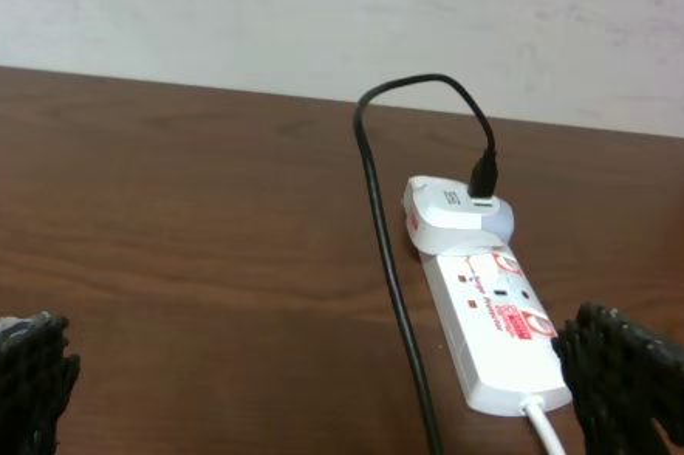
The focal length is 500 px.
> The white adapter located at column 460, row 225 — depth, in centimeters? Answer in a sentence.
From where the picture was taken, the white adapter located at column 460, row 225 is about 34.5 centimeters away.
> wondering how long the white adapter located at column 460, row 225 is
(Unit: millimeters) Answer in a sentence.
Taking its longest dimension, the white adapter located at column 460, row 225 measures about 158 millimeters.
